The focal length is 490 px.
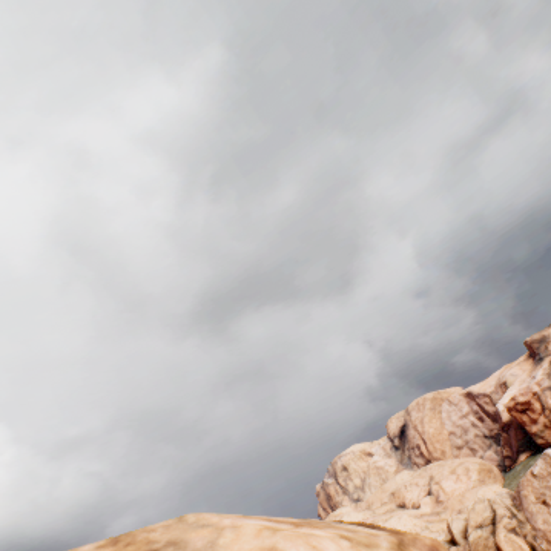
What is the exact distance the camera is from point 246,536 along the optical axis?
2583 mm

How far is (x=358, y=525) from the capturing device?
3.49 meters

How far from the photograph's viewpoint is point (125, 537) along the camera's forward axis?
279 cm

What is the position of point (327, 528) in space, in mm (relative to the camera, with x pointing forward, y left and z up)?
(2988, -346, -1675)

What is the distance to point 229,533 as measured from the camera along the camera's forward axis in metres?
2.65

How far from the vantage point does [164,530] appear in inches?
111

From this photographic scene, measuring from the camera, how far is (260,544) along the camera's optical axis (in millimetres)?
2476

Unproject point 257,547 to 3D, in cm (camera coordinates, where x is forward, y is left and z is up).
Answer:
(245, 9, -145)

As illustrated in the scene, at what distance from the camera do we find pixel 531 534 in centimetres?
3309

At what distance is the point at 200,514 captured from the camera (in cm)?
295

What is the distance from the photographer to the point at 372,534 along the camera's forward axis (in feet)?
9.70
